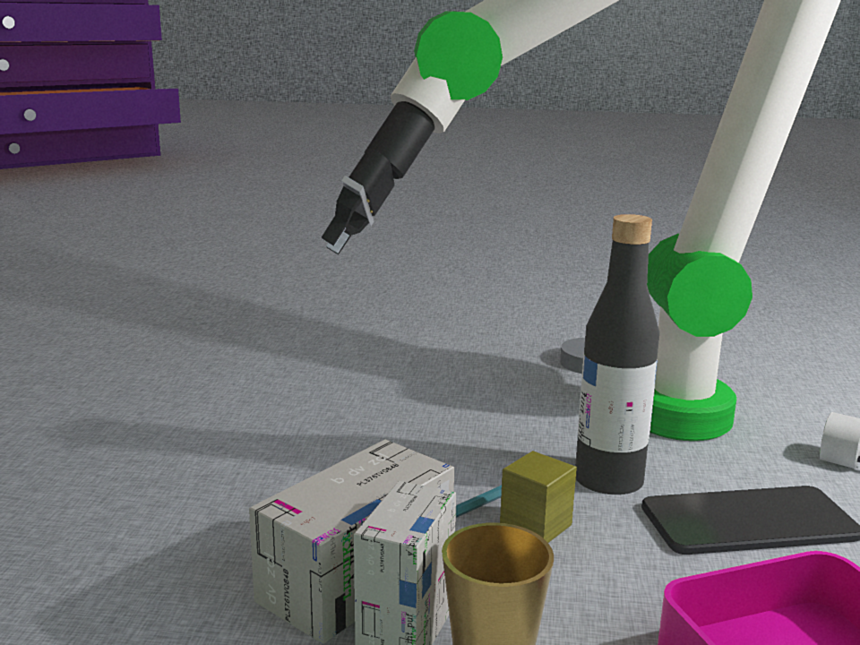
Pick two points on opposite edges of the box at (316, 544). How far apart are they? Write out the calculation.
True size ~ 14.9 cm
Endpoints: (268, 609), (394, 443)
Size in the image = sqrt((394 - 268)**2 + (609 - 443)**2) = 208 px
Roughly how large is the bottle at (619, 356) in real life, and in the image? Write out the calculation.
True size ~ 23.6 cm
Endpoints: (606, 494), (634, 215)
Size in the image = sqrt((634 - 606)**2 + (494 - 215)**2) = 280 px
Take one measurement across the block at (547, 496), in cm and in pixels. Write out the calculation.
True size ~ 5.7 cm
Endpoints: (501, 493), (573, 499)
Size in the image = sqrt((573 - 501)**2 + (499 - 493)**2) = 72 px
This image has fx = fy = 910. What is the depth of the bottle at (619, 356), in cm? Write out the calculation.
Depth = focal length * true size / size in the image = 910 * 23.6 / 280 = 76.7 cm
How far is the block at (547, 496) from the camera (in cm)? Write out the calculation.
Depth = focal length * true size / size in the image = 910 * 5.7 / 72 = 72.0 cm
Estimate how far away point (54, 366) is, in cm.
101.5
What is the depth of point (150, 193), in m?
1.938
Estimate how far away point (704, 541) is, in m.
0.687
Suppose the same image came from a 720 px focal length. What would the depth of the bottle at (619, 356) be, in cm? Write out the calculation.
Depth = focal length * true size / size in the image = 720 * 23.6 / 280 = 60.7 cm
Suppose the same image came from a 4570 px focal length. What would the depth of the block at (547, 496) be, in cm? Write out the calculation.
Depth = focal length * true size / size in the image = 4570 * 5.7 / 72 = 361.8 cm
